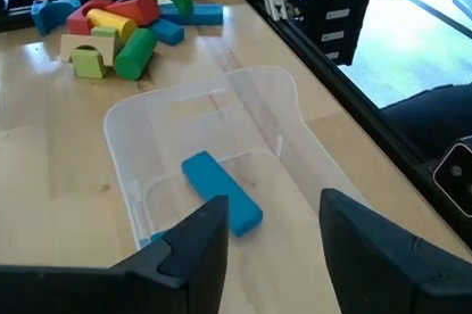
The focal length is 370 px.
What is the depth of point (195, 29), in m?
0.481
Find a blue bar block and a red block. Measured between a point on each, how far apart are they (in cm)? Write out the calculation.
Blue bar block: at (206, 16), depth: about 47.6 cm
Red block: at (138, 9), depth: about 44.0 cm
Offset across the image: about 8.0 cm
Depth offset = 47.6 - 44.0 = 3.6 cm
Distance = sqrt(offset across the image^2 + depth offset^2) = sqrt(8.0^2 + 3.6^2) = 8.8 cm
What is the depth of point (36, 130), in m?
0.352
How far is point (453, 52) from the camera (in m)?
1.751
